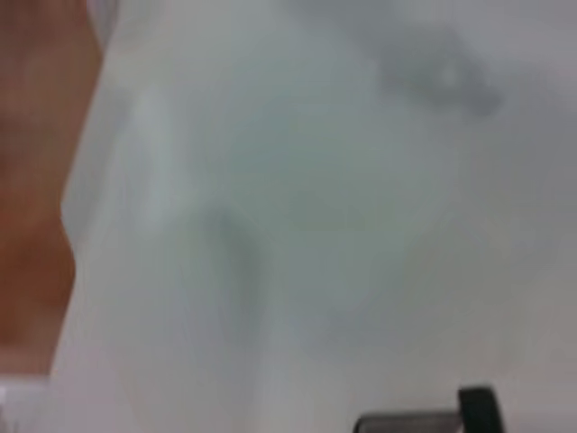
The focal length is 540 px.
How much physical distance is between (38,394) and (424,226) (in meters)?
0.266

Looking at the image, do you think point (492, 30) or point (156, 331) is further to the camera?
point (492, 30)

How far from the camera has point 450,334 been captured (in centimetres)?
35.1

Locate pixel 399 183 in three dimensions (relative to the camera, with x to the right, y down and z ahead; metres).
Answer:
(0.077, -0.025, 0.400)

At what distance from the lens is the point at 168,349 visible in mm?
333

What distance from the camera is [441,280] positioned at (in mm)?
368

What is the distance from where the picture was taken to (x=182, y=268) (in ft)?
1.171

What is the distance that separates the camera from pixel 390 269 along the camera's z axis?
369mm

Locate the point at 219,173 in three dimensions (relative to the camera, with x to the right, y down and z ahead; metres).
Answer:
(-0.054, -0.032, 0.392)

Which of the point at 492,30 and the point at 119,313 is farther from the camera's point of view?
the point at 492,30

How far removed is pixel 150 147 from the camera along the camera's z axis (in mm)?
396

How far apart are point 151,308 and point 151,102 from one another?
0.526ft

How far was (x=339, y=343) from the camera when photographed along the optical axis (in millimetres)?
342

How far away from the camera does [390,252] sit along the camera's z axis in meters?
0.375

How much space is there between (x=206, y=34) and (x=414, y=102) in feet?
0.587

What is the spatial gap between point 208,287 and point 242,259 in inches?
1.15

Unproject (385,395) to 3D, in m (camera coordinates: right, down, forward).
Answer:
(0.054, 0.106, 0.329)

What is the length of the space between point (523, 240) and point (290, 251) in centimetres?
16.4

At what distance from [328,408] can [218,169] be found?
179 millimetres

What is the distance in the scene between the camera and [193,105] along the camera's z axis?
1.371 feet
